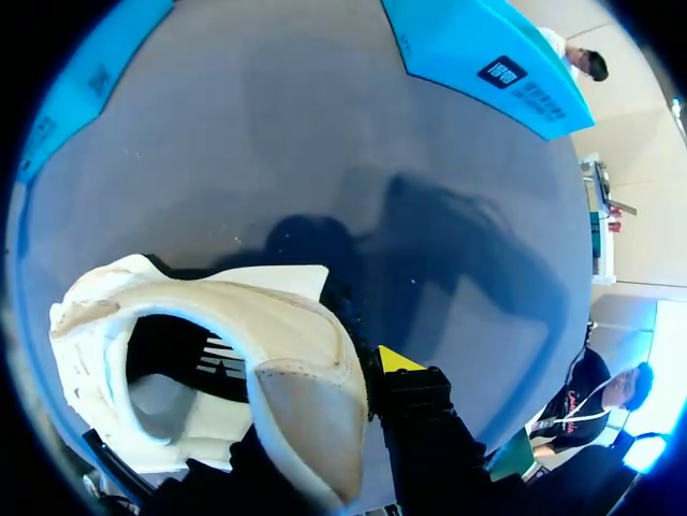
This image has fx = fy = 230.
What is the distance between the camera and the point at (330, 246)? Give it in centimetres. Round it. about 18 centimetres
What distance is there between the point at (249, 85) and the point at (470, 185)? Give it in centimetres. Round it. about 26 centimetres
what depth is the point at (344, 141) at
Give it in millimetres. about 178 millimetres
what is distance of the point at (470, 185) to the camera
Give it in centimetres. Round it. about 22 centimetres
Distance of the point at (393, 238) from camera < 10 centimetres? no
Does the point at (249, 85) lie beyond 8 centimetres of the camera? yes
